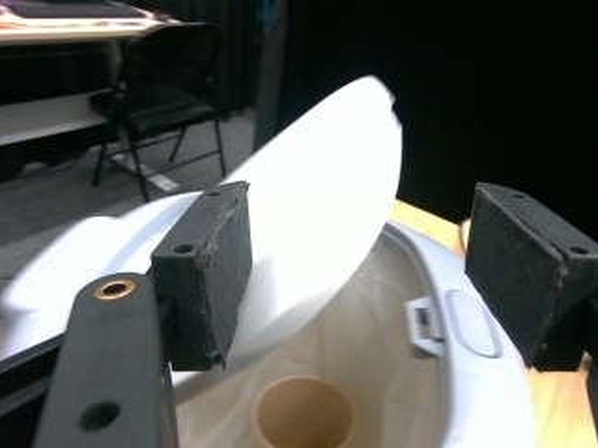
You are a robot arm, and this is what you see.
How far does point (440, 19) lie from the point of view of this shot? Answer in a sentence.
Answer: The z-distance from the camera to point (440, 19) is 113.3 cm.
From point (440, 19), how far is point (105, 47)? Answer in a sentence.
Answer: The estimated distance from point (105, 47) to point (440, 19) is 154.1 cm.
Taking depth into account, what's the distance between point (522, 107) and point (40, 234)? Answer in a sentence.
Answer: The distance of point (522, 107) from point (40, 234) is about 172.1 cm.
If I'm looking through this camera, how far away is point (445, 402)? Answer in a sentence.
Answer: Point (445, 402) has a depth from the camera of 15.3 cm.
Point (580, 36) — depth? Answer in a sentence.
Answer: Seen from the camera, point (580, 36) lies at a depth of 90.1 cm.
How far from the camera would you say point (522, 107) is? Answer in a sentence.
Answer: From the lens, point (522, 107) is about 104.0 cm away.
